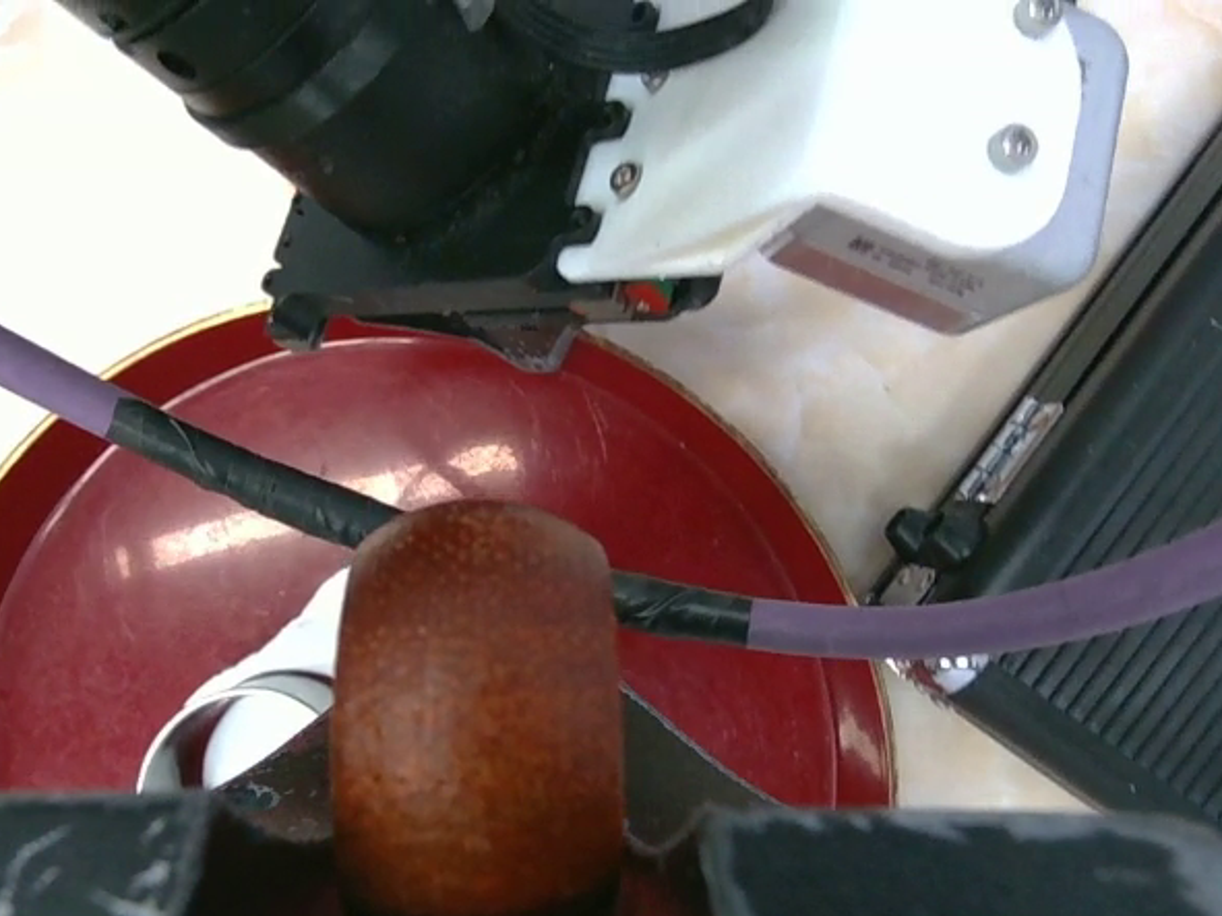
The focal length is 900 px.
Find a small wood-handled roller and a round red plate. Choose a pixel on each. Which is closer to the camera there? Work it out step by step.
Small wood-handled roller: pixel (476, 666), depth ≈ 6.6 cm
Round red plate: pixel (118, 579), depth ≈ 29.0 cm
Comparison: 6.6 < 29.0
Closer: small wood-handled roller
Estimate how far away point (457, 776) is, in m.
0.062
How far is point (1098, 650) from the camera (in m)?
0.213
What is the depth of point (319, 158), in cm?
14.6
